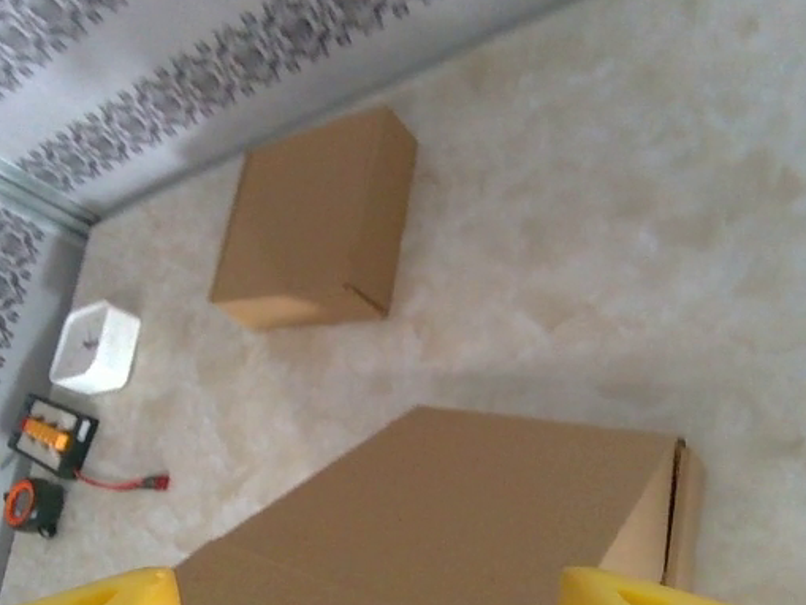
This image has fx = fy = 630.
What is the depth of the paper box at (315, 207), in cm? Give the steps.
Physical size ~ 16.1 cm
Opposite edges: (296, 323), (330, 125)
Apparent size = sqrt((330 - 296)**2 + (323 - 125)**2) = 201 px
Depth = focal length * physical size / apparent size = 630 * 16.1 / 201 = 50.5 cm
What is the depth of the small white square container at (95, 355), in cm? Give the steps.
Physical size ~ 9.9 cm
Opposite edges: (83, 394), (109, 304)
Apparent size = sqrt((109 - 83)**2 + (394 - 304)**2) = 94 px
Depth = focal length * physical size / apparent size = 630 * 9.9 / 94 = 66.4 cm
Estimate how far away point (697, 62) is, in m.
0.39
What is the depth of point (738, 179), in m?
0.35
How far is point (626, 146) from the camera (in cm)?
39.7
